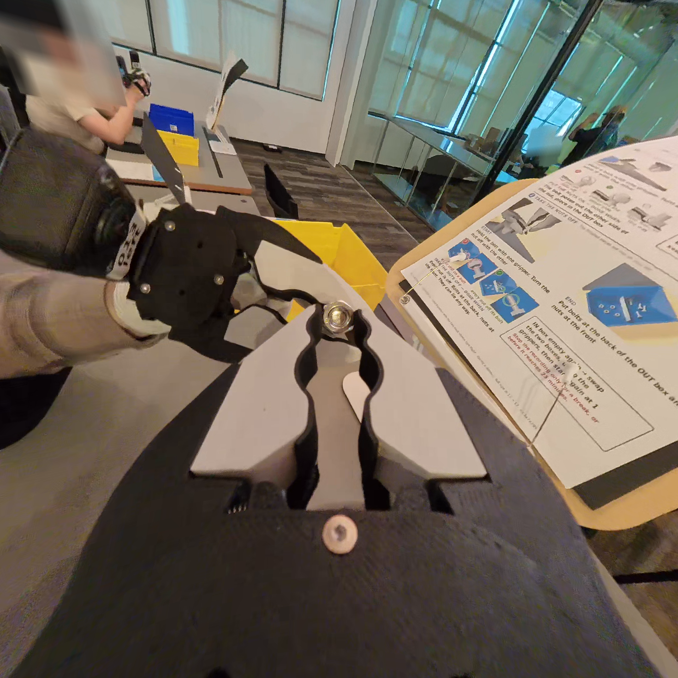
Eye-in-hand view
Input: Tell which is farther away: the spot at pixel [443, 665] or the spot at pixel [167, 398]. Tell me briefly.
Output: It's the spot at pixel [167, 398].
Input: Tell which is farther away: the spot at pixel [44, 309] or the spot at pixel [279, 50]. Tell me briefly.
Output: It's the spot at pixel [279, 50].
Input: Tell which is farther away: the spot at pixel [267, 317] or the spot at pixel [376, 476]. Tell me briefly.
Output: It's the spot at pixel [267, 317].
Input: What's the distance from my viewpoint to the spot at pixel [537, 431]? Answer in inches. No need to be exact. Tell me briefly.
Output: The camera is 10 inches from the spot at pixel [537, 431].
Input: how far between the spot at pixel [279, 50] and the spot at pixel [376, 476]
Answer in inches. No need to be exact. Tell me briefly.
Output: Somewhere around 221 inches.
Input: Calculate the distance from the spot at pixel [267, 317] to the spot at pixel [537, 431]. Answer in inches. No need to be exact. Tell me briefly.
Output: Around 10 inches, point to point.
